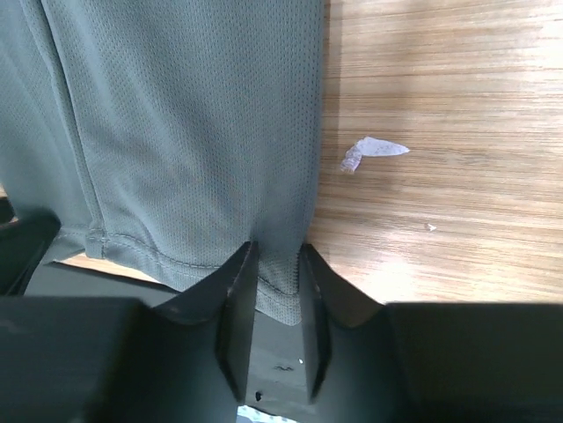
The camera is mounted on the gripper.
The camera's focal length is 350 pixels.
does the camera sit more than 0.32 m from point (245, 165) no
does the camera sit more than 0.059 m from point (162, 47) yes
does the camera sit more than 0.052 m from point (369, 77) yes
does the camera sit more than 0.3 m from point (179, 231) no
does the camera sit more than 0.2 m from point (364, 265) no
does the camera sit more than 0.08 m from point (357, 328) no
